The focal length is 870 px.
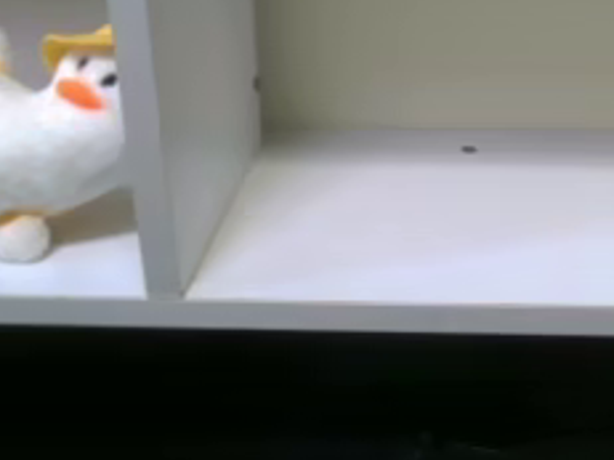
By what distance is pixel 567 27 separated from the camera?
44.2cm

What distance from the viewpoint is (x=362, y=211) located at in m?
0.388

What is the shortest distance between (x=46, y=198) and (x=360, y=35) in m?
0.191

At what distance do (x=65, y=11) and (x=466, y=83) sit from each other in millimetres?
207

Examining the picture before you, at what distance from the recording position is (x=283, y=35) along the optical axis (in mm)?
465

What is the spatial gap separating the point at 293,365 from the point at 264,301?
124 mm

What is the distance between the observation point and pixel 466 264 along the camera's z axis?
339 mm

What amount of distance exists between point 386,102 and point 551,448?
20.4 cm

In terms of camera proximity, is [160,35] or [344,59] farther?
[344,59]

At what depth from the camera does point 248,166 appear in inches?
17.18

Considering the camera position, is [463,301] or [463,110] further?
[463,110]

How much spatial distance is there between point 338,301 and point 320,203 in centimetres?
8.7

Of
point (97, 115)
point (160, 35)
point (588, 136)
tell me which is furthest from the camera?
point (588, 136)

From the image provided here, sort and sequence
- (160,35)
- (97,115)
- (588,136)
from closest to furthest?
1. (160,35)
2. (97,115)
3. (588,136)

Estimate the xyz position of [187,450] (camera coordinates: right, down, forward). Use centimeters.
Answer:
(-5.2, 9.7, 38.7)

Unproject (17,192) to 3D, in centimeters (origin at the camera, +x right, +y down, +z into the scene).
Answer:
(-10.8, -1.3, 34.4)

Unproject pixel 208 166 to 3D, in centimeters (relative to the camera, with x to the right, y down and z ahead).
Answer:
(-3.9, -2.5, 36.3)

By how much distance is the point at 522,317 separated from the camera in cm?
31.0

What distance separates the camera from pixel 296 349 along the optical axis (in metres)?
0.409

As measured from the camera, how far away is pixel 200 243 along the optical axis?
0.346m

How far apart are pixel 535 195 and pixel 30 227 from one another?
0.710ft

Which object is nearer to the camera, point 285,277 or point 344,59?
point 285,277

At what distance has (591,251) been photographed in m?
0.343
